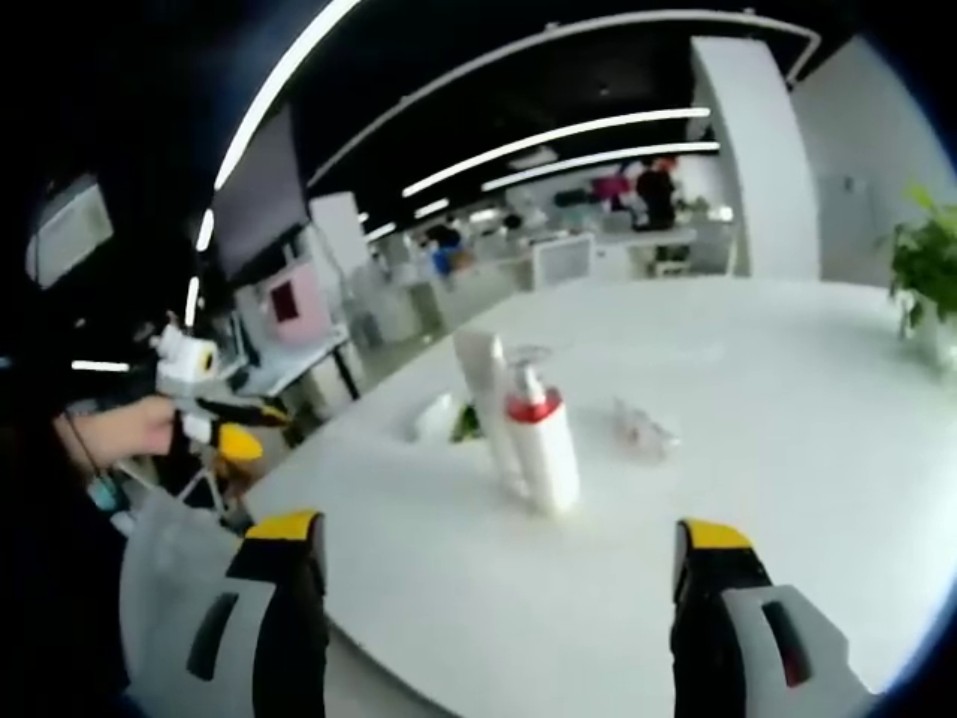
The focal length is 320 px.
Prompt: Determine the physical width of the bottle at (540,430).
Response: 5.0 cm

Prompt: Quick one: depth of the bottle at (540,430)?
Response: 24.4 cm

